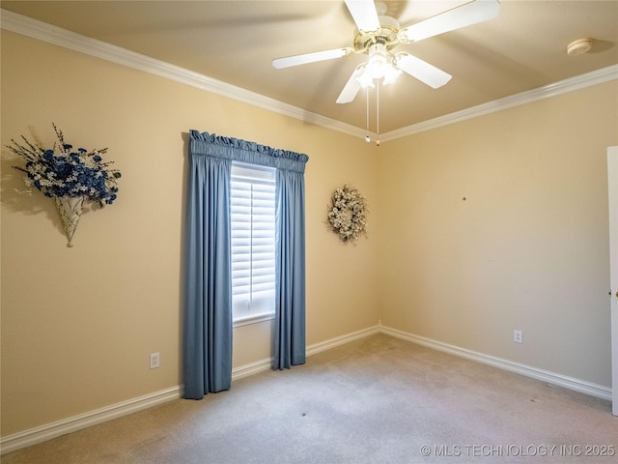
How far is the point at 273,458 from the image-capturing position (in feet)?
6.42

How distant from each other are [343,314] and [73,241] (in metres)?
2.85

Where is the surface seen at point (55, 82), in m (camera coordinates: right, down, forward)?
(-1.72, -1.01, 2.18)

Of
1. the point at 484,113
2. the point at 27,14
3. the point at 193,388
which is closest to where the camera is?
the point at 27,14

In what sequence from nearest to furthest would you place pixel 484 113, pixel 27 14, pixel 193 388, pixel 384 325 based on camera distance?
pixel 27 14 < pixel 193 388 < pixel 484 113 < pixel 384 325

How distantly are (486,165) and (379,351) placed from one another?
235 cm

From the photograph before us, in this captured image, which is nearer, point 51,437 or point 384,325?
point 51,437

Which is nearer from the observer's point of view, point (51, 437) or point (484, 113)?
point (51, 437)

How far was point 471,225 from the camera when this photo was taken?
138 inches

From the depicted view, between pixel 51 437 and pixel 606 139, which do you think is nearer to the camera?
pixel 51 437

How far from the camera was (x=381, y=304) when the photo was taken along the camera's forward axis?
4.40 m

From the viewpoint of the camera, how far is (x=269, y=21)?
2.08m

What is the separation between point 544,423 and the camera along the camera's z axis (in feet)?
7.55

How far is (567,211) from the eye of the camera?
2865 mm

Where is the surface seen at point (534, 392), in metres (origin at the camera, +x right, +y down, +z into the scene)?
(1.92, 1.37, 2.75)

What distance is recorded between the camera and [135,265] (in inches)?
97.6

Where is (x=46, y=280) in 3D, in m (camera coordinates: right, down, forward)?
(-1.74, 0.32, 2.14)

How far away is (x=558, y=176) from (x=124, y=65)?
3.77 metres

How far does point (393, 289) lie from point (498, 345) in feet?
4.38

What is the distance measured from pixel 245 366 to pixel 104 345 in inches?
48.5

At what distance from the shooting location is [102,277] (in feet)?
7.66

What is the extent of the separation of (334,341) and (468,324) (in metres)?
1.51

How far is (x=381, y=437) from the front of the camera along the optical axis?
2.16 m
